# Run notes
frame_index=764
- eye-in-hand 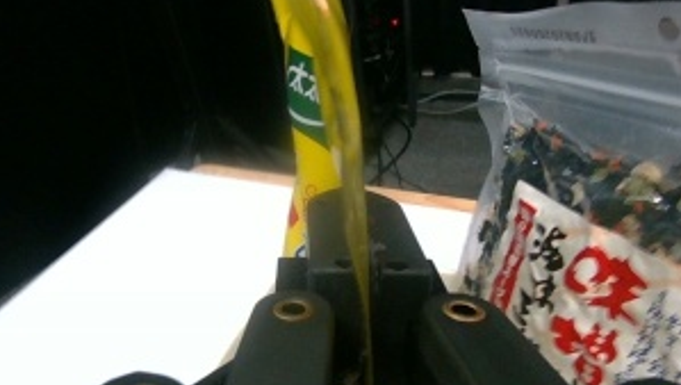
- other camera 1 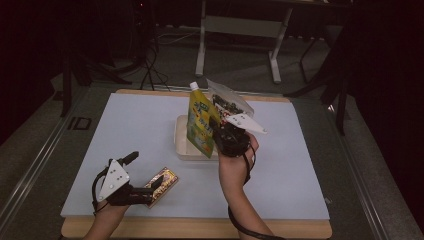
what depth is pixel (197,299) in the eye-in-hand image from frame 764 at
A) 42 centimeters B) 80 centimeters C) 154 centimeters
A
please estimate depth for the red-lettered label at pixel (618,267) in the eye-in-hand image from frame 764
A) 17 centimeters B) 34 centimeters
A
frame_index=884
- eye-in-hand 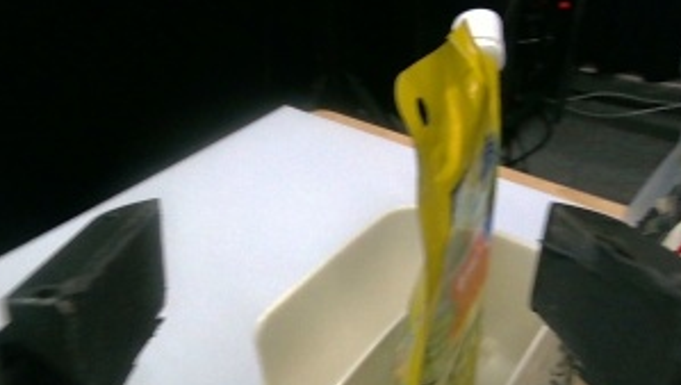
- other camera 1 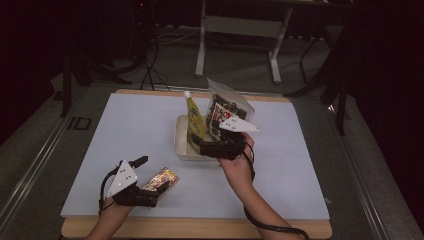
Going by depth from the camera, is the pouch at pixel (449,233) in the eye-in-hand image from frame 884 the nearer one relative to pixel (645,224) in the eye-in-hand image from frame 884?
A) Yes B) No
A
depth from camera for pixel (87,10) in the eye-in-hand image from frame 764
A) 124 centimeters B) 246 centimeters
A
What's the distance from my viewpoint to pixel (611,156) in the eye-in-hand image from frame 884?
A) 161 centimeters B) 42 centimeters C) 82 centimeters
A
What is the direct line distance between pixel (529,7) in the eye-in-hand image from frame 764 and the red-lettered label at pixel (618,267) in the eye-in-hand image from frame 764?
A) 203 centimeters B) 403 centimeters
A
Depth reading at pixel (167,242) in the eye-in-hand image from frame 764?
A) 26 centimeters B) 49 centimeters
B
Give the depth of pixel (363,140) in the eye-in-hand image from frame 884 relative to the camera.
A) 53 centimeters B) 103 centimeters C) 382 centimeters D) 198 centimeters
A
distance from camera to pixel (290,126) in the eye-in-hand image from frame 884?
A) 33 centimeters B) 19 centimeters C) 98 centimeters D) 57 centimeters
D
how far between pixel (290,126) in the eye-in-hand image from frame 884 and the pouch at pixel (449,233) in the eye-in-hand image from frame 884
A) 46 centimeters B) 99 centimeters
A
